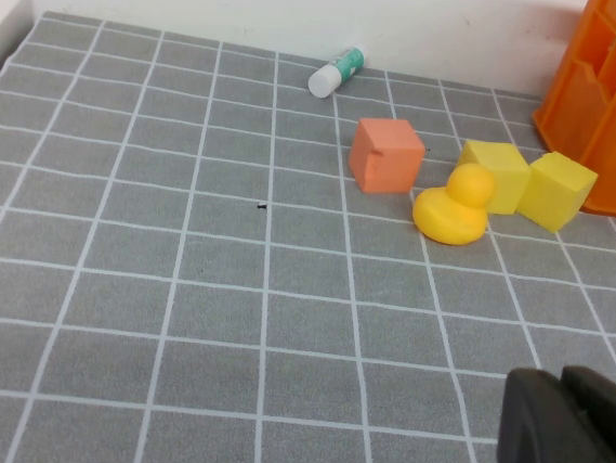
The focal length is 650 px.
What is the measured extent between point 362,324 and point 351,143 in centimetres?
18.5

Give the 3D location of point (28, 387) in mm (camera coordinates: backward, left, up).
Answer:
(-291, 125, -70)

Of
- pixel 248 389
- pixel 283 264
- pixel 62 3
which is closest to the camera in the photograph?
pixel 248 389

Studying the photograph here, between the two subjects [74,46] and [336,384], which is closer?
[336,384]

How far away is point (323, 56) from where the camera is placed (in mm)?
602

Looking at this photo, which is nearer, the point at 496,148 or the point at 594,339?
the point at 594,339

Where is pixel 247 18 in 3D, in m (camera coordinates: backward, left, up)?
(-0.580, 0.053, 0.186)

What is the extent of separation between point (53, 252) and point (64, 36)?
0.263 meters

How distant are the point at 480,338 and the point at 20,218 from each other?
26.9 centimetres

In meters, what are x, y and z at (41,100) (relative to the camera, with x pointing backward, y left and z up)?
(-0.468, 0.189, 0.093)

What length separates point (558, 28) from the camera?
58.6 cm

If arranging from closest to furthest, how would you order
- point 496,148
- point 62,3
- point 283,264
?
point 283,264 → point 496,148 → point 62,3

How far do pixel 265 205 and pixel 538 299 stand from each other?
0.180m

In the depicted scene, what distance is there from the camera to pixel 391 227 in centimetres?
43.2

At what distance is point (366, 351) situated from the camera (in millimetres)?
344

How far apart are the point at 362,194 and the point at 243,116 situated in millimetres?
118

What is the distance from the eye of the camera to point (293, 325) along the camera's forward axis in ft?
1.143

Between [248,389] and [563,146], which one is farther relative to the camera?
[563,146]

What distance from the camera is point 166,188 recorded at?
1.372ft

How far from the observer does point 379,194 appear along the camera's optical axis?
0.457 m

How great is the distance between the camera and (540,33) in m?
0.588

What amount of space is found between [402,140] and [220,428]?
23.7 centimetres

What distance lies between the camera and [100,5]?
577 millimetres
